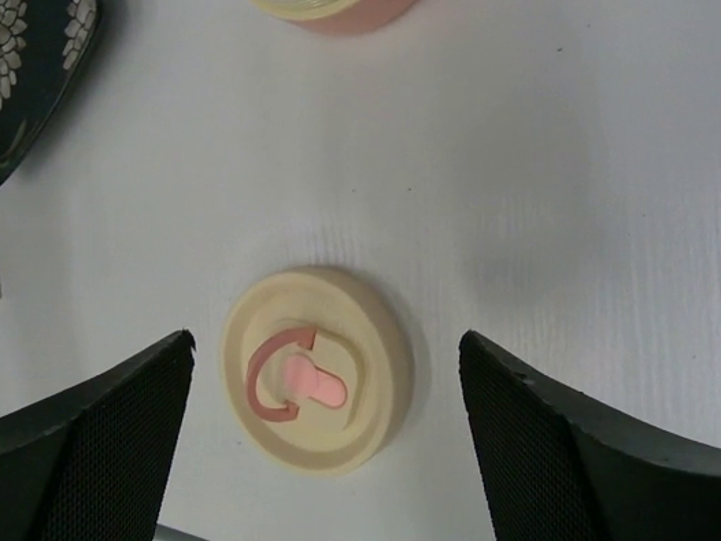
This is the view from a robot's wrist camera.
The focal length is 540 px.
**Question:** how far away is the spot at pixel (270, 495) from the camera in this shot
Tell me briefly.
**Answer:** It's about 0.336 m away.

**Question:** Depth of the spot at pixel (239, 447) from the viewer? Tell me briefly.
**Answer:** I'd estimate 0.344 m.

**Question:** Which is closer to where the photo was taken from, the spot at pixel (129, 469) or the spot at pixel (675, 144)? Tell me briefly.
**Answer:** The spot at pixel (129, 469) is closer.

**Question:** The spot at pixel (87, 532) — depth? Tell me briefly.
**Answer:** It's roughly 0.083 m from the lens.

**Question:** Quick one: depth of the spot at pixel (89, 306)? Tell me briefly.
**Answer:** Somewhere near 0.400 m.

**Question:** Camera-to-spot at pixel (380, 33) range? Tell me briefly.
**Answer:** That's 0.271 m.

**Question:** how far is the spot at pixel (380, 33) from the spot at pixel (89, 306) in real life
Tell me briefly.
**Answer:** Just about 0.293 m.

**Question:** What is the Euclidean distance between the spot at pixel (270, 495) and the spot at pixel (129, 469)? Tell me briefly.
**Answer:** 0.258 m or so.

